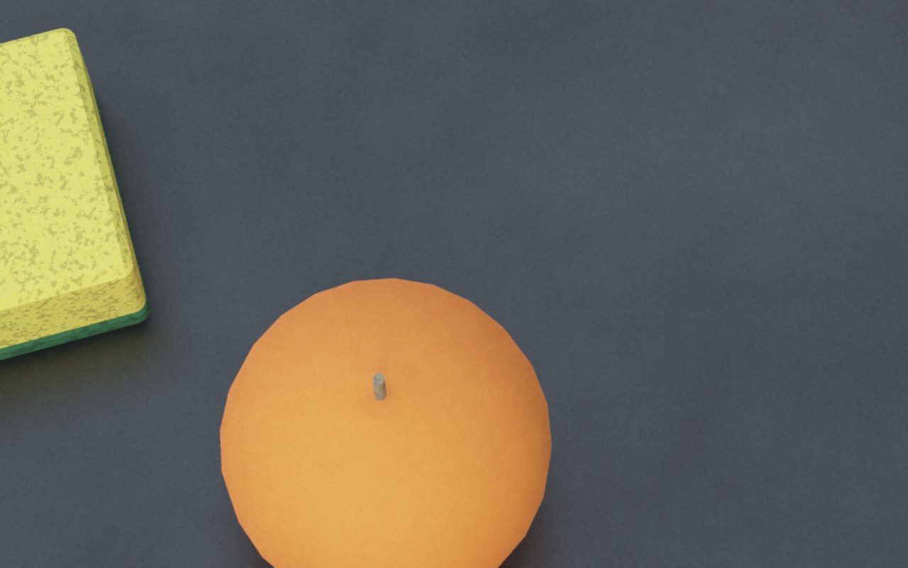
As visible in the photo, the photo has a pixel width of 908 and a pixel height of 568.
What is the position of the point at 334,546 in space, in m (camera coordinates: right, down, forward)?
(-0.024, 0.054, 0.476)

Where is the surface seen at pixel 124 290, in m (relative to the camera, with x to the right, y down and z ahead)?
(-0.075, 0.001, 0.530)

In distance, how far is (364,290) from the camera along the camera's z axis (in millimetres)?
494

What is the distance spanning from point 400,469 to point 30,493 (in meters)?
0.109

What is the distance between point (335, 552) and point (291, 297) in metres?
0.093

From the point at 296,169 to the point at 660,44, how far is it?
96 mm

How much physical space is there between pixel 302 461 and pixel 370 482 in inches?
0.59

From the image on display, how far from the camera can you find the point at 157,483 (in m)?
0.536

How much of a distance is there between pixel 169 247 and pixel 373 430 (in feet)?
0.353

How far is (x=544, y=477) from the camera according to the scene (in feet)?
1.627

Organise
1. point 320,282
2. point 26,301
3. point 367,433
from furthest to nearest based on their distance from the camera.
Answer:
1. point 320,282
2. point 26,301
3. point 367,433

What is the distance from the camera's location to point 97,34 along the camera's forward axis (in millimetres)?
579

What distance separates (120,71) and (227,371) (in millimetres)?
84

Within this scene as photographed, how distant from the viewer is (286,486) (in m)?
0.476

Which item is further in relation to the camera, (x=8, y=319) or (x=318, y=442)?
(x=8, y=319)

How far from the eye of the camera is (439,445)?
47.3cm

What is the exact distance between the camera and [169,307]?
552 millimetres

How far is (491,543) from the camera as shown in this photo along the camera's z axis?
1.591 feet

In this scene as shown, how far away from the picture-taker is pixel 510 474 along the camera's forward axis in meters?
0.481

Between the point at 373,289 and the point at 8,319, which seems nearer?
the point at 373,289

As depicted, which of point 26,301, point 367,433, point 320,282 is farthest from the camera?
point 320,282

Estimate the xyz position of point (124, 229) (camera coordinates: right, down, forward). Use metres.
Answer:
(-0.075, -0.012, 0.527)
